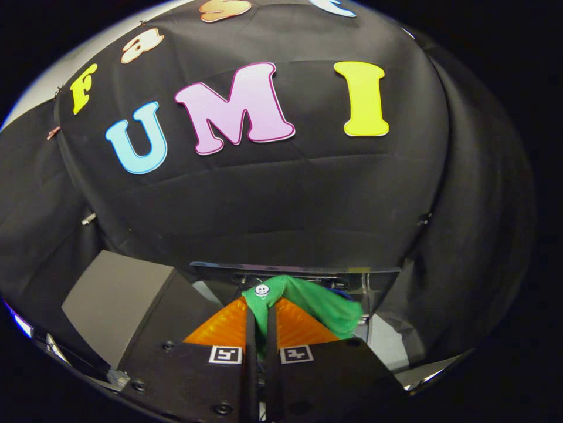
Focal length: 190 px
camera to the green garment at pixel (319, 305) distance pls
Answer: approximately 12.8 cm
What is the distance between the camera and pixel (112, 173)?
Answer: approximately 66.0 cm
Identify whichever of pixel (204, 128) and pixel (216, 208) lies farther from the camera.
Answer: pixel (216, 208)
